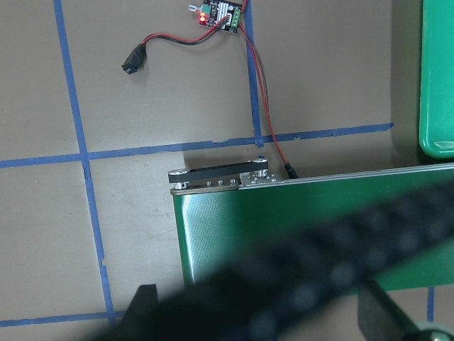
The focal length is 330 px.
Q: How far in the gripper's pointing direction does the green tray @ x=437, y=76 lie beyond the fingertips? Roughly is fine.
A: 0.29 metres.
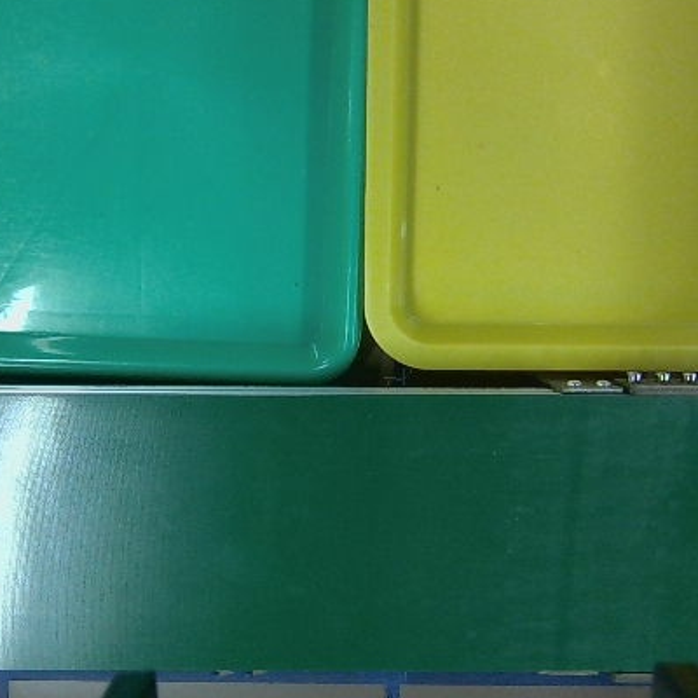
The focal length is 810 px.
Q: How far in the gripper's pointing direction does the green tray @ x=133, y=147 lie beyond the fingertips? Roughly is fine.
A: 0.31 metres.
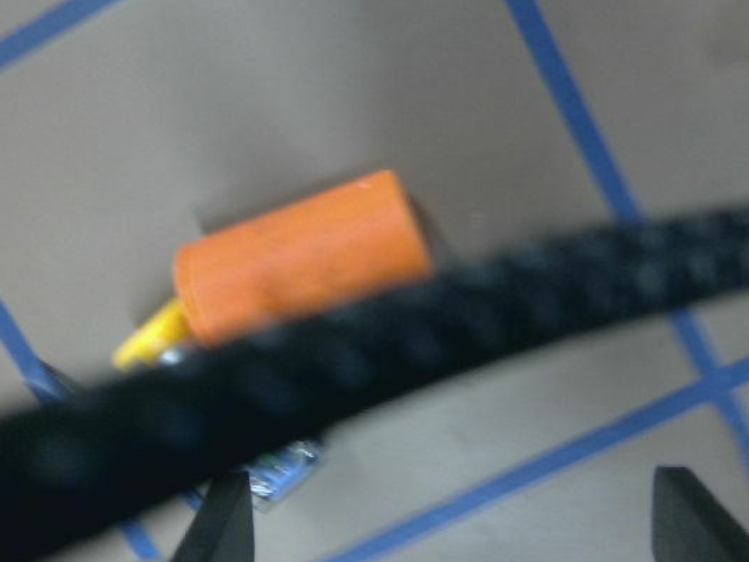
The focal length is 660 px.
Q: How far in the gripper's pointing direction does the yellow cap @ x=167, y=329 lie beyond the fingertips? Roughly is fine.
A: 0.07 metres.
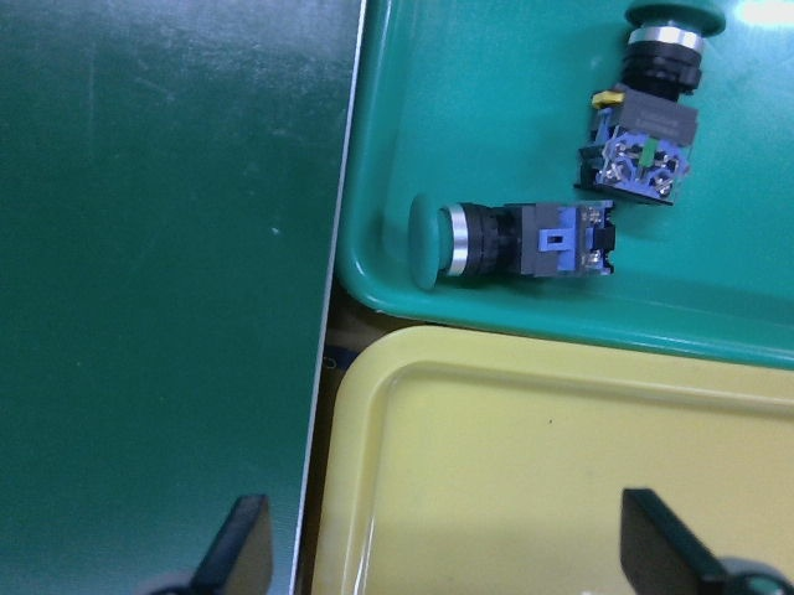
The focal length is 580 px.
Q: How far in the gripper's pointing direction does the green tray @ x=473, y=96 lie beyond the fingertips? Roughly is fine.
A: 0.10 metres.
